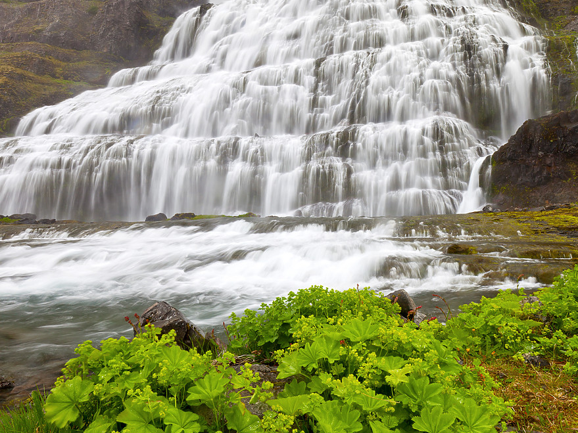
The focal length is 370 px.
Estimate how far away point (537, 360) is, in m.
3.02
